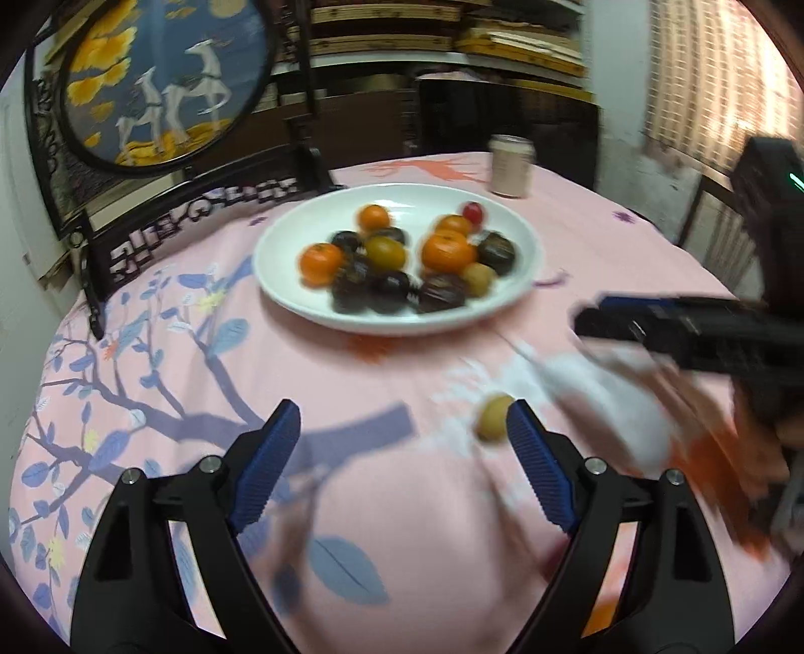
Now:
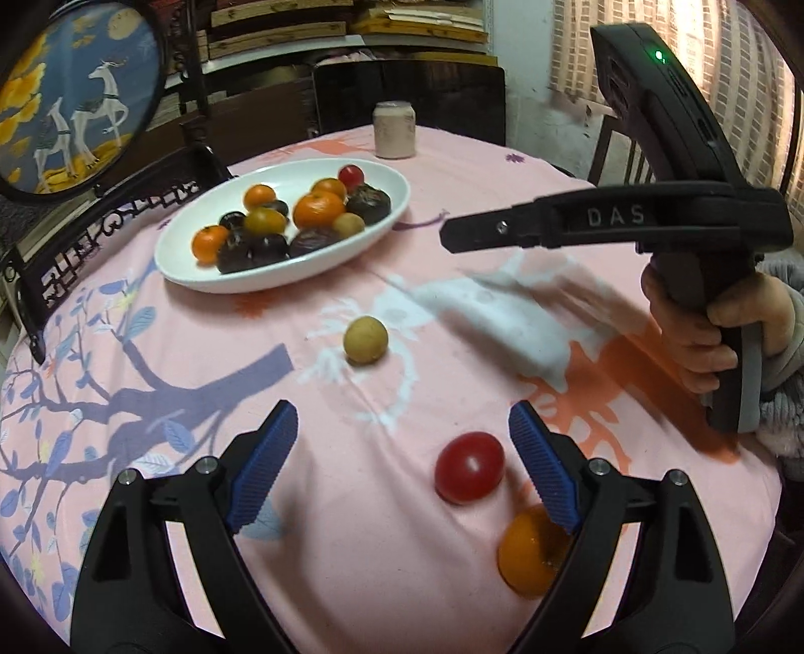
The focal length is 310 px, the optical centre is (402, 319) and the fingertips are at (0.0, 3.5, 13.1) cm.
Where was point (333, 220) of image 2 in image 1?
[464, 268]
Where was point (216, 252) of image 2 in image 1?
[332, 279]
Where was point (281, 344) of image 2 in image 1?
[400, 401]
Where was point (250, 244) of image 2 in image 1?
[375, 280]
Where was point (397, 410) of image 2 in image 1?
[520, 493]
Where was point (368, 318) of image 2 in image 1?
[505, 396]
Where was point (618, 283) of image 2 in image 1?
[712, 382]
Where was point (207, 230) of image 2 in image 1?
[319, 249]
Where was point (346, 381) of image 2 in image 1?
[472, 457]
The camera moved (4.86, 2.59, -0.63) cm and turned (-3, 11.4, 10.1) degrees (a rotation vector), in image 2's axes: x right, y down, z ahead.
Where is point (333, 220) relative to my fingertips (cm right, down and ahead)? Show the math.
Same point in image 1: (464, 268)
Lens distortion: too large to triangulate
Estimated depth ~ 24.3 cm
Right of the camera ~ -5.6 cm
Down from the camera ~ -8.2 cm
From the fingertips = (right, down, depth) - fingertips = (-5.6, -8.2, 24.3) - (0.0, 3.5, 13.1) = (-5.6, -11.7, 11.2) cm
Between the fingers? no
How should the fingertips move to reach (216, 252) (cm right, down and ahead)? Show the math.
Same point in image 1: (332, 279)
Lens distortion: too large to triangulate
Estimated depth ~ 20.6 cm
Right of the camera ~ -14.4 cm
Down from the camera ~ -5.2 cm
From the fingertips = (right, down, depth) - fingertips = (-14.4, -5.2, 20.6) - (0.0, 3.5, 13.1) = (-14.4, -8.7, 7.5) cm
Between the fingers? no
